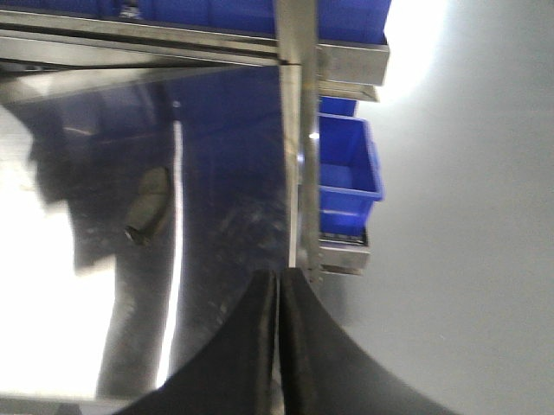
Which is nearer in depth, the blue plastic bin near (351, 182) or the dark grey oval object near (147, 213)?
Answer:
dark grey oval object
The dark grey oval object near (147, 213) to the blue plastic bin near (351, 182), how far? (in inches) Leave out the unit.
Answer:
43.3
